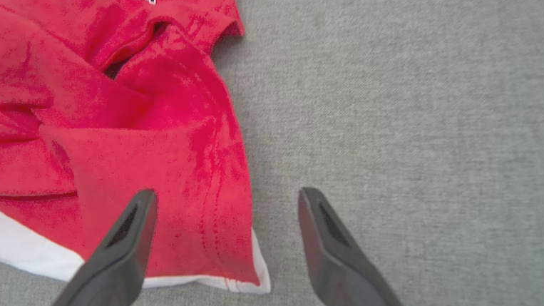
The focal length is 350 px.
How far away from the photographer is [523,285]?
13.1 centimetres

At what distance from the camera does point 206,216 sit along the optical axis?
132 mm

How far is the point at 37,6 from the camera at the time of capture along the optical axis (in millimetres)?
176

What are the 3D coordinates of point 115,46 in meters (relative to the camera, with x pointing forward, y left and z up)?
(0.176, 0.082, 0.056)

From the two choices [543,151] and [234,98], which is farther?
[234,98]

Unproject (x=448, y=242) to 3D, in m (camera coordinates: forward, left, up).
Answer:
(0.140, -0.065, -0.034)

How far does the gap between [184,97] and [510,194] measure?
0.463 ft

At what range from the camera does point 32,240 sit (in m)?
0.166

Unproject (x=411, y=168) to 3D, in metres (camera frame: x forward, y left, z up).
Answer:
(0.150, -0.056, -0.007)

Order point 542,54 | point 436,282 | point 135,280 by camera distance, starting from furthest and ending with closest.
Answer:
point 542,54
point 436,282
point 135,280

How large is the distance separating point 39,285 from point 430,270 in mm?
184

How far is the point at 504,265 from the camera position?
0.440ft

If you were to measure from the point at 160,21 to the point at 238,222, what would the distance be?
4.32 inches

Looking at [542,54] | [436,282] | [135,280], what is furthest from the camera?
[542,54]

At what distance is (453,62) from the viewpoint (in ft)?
0.542

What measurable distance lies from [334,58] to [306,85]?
0.76 inches

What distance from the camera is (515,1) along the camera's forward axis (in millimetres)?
173

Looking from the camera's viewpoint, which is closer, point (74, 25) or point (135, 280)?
point (135, 280)

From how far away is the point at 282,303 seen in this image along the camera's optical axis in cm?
14.2

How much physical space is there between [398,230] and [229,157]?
0.238 feet

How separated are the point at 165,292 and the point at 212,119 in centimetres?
8.1

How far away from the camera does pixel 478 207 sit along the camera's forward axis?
5.58 inches

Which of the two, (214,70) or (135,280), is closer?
(135,280)
